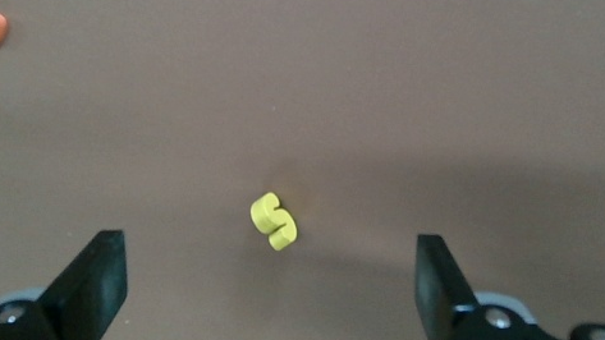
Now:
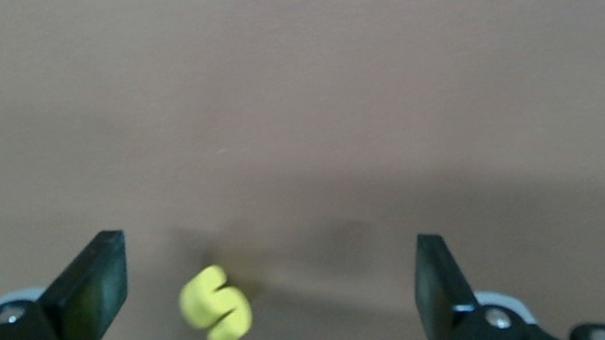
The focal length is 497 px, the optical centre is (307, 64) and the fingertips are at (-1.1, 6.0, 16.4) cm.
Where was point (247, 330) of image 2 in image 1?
[294, 239]
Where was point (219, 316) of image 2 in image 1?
[276, 226]
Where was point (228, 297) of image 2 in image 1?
[282, 215]
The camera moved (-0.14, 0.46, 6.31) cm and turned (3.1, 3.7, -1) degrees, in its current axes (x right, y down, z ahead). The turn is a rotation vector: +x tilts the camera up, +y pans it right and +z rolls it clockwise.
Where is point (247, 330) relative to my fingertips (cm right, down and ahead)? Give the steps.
Same point in image 1: (294, 239)
Lens distortion: small
Corrected for the turn = (294, 239) rotated by (-3.1, -3.7, 1) degrees = (258, 270)
Disparity in y = 270 − 330 = -60 px
Pixels from centre = 270 − 64 = 206 px
Depth = (focal length × move down − pixels from centre × move ahead) ÷ disparity = (497 × 0.46 − 206 × 6.31) ÷ (-60) = (228.62 − 1299.86) ÷ (-60) = -1071.24 ÷ (-60) = 17.9 cm
Right of the camera = (x − centre x) × depth ÷ focal length = (247 − 307) × 17.9 ÷ 497 = -2.2 cm
Down from the camera = (y − centre y) × depth ÷ focal length = (330 − 64) × 17.9 ÷ 497 = 9.6 cm
From the fingertips = (right, down, depth) − fingertips = (-2.2, 9.6, 17.9) − (-1.1, 6.0, 16.4) = (-1.1, 3.6, 1.5) cm
Between the fingers? no
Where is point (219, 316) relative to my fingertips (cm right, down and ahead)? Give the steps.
Same point in image 1: (276, 226)
Lens distortion: small
Corrected for the turn = (276, 226) rotated by (-3.1, -3.7, 1) degrees = (240, 257)
Disparity in y = 257 − 316 = -59 px
Pixels from centre = 257 − 64 = 193 px
Depth = (focal length × move down − pixels from centre × move ahead) ÷ disparity = (497 × 0.46 − 193 × 6.31) ÷ (-59) = (228.62 − 1217.83) ÷ (-59) = -989.21 ÷ (-59) = 16.8 cm
Right of the camera = (x − centre x) × depth ÷ focal length = (219 − 307) × 16.8 ÷ 497 = -3.0 cm
Down from the camera = (y − centre y) × depth ÷ focal length = (316 − 64) × 16.8 ÷ 497 = 8.5 cm
From the fingertips = (right, down, depth) − fingertips = (-3.0, 8.5, 16.8) − (-1.1, 6.0, 16.4) = (-1.9, 2.5, 0.4) cm
Between the fingers? no
